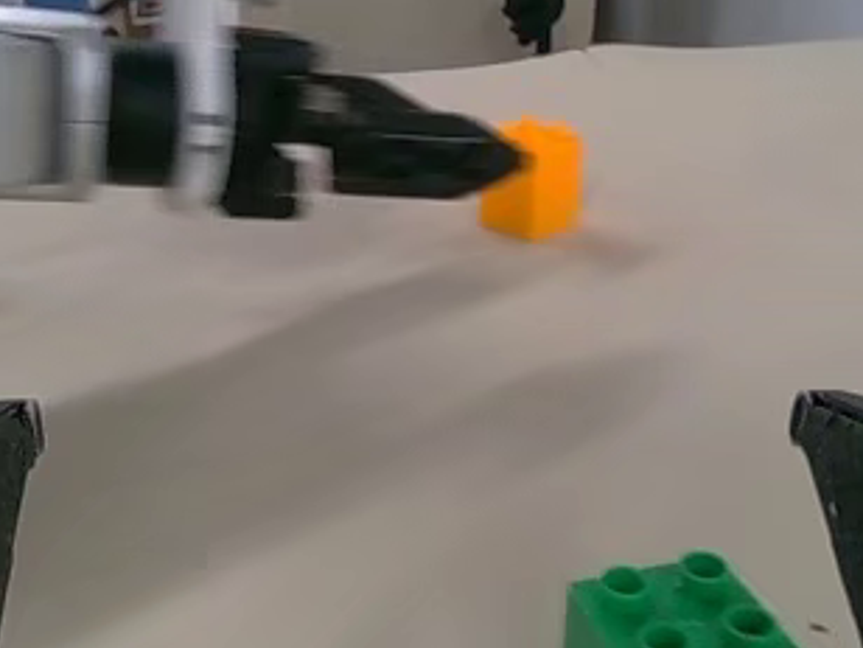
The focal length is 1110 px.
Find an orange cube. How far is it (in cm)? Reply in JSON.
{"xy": [533, 206], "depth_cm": 44.8}
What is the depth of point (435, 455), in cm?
32.0
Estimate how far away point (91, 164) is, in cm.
34.0
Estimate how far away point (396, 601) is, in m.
0.262
